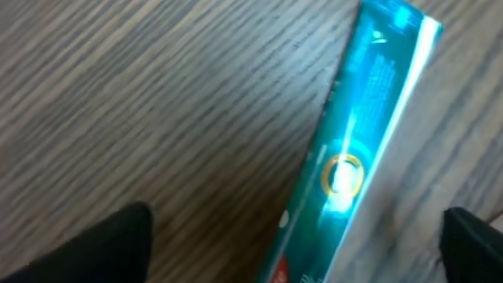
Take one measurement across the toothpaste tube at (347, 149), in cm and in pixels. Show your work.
Real size ≈ 2.4 cm
Edge pixels: (313, 137), (378, 161)
Size in the image = sqrt((378 - 313)^2 + (161 - 137)^2) = 69 px
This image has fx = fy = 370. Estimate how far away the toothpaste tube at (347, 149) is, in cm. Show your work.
Distance from the camera = focal length * real size / size in the image = 370 * 2.4 / 69 = 12.9 cm
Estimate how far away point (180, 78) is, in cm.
13.7
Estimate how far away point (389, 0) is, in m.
0.136
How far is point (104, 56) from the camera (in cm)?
13.6
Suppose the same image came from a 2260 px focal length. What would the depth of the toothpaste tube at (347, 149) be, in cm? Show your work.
Distance from the camera = focal length * real size / size in the image = 2260 * 2.4 / 69 = 78.6 cm
